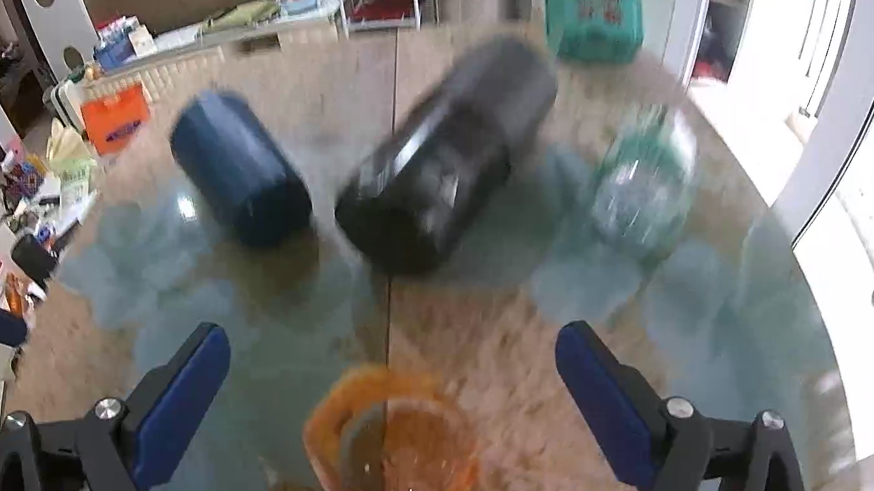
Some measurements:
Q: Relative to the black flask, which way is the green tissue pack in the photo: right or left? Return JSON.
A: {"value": "right"}
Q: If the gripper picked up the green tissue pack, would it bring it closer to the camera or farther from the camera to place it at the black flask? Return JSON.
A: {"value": "closer"}
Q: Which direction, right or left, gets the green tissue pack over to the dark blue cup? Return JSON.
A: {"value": "left"}
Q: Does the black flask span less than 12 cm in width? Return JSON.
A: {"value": true}
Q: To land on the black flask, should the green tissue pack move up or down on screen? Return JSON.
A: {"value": "down"}
